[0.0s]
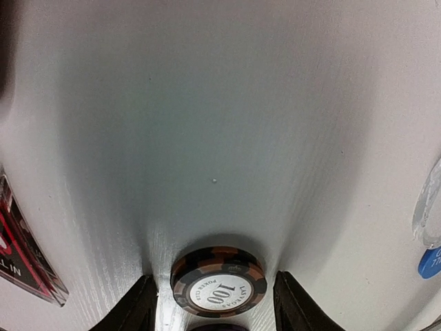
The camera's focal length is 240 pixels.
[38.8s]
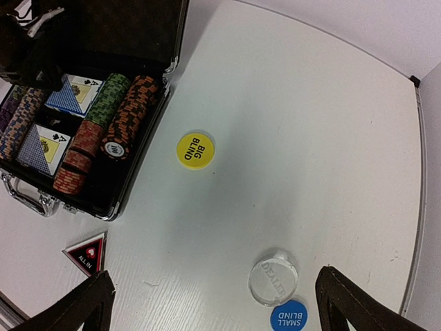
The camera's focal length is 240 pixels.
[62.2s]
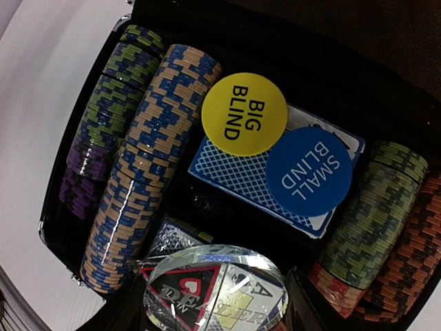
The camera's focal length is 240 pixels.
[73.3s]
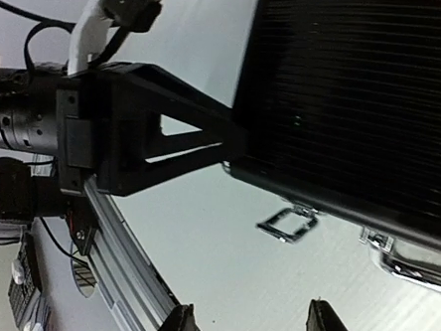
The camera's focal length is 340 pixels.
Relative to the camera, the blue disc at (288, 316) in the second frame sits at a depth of 0.251 metres.
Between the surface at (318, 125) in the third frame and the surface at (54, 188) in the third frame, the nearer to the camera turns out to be the surface at (318, 125) in the third frame.
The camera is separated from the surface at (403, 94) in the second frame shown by 0.403 metres.
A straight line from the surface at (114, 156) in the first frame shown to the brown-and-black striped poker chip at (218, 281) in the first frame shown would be 0.061 metres long.
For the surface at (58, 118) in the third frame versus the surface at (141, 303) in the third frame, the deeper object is the surface at (58, 118) in the third frame.
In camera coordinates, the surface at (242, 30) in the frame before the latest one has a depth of 0.124 metres.
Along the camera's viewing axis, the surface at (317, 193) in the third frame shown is 0.121 metres out.
